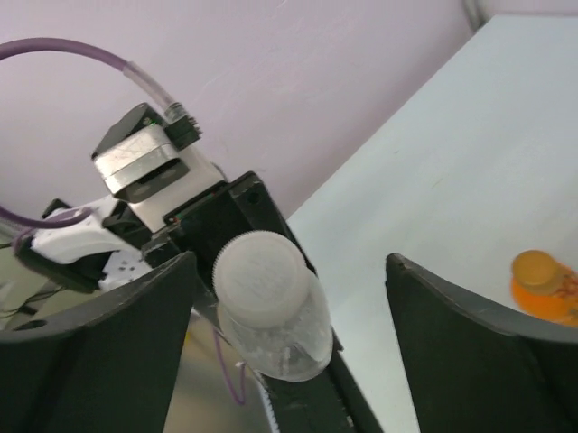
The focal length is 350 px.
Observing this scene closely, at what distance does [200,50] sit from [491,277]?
63.0 cm

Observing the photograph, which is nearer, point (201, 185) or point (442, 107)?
point (201, 185)

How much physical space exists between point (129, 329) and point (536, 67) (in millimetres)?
776

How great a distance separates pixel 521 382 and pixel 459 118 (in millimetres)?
712

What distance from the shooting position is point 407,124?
765 millimetres

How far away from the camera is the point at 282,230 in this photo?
9.45 inches

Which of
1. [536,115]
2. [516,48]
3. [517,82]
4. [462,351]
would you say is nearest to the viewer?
[462,351]

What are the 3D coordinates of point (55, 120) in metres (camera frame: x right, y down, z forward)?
(-0.434, -0.179, 0.638)

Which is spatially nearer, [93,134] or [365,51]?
[93,134]

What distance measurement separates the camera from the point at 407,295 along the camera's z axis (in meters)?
0.121

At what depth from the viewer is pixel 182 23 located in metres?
0.637

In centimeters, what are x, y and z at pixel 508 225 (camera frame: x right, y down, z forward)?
(30.9, 0.9, 50.1)

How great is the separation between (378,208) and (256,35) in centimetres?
41.5

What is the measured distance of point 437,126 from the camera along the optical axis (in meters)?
0.702

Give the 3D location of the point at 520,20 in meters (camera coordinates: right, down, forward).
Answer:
(0.466, -0.406, 0.714)

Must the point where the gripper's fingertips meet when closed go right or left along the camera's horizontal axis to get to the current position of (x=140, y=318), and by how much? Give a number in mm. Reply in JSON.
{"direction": "left", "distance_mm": 40}

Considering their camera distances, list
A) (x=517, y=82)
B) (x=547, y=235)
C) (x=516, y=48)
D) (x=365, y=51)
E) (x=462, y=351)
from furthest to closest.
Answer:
(x=365, y=51)
(x=516, y=48)
(x=517, y=82)
(x=547, y=235)
(x=462, y=351)

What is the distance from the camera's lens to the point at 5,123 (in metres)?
0.615

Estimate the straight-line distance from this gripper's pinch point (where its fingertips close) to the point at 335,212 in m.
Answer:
0.618

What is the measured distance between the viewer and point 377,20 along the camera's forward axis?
2.472ft

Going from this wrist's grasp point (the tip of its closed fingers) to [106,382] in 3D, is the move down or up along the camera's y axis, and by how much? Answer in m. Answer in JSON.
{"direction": "down", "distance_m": 0.020}

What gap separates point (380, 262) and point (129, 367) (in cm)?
55.9

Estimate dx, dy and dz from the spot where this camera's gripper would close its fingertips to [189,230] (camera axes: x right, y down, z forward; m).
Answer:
(-0.065, -0.009, 0.076)

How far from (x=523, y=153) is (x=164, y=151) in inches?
21.94

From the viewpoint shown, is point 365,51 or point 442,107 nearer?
point 442,107

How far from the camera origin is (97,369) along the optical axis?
7.5 centimetres

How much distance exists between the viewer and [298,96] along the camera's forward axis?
0.779m
